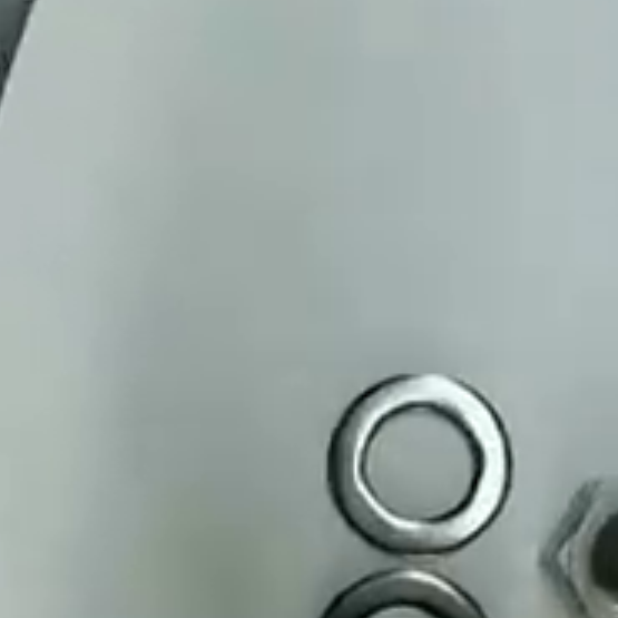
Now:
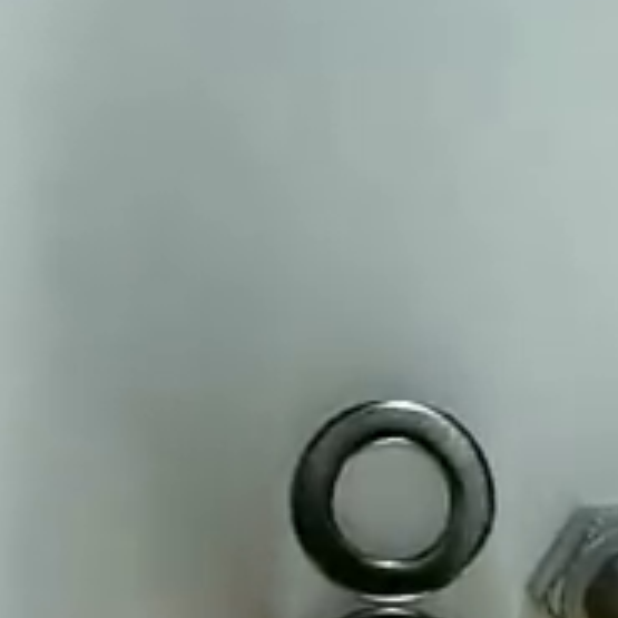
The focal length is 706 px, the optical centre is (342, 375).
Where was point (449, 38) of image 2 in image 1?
[465, 84]
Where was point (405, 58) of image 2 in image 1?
[428, 101]
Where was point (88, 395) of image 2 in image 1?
[148, 376]
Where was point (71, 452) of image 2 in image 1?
[129, 426]
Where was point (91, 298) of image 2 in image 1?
[156, 295]
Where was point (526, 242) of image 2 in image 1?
[532, 248]
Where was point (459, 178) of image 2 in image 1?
[474, 197]
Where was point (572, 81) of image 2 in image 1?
[571, 117]
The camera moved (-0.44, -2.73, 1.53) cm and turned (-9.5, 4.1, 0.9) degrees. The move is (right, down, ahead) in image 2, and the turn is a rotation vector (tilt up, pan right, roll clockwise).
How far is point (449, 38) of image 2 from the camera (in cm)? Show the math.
In image 1: (465, 84)
Lens distortion: too large to triangulate
Depth by eye ~ 13.1 cm
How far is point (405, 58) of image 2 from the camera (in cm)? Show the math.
In image 1: (428, 101)
Lens distortion: too large to triangulate
Depth by eye ~ 13.1 cm
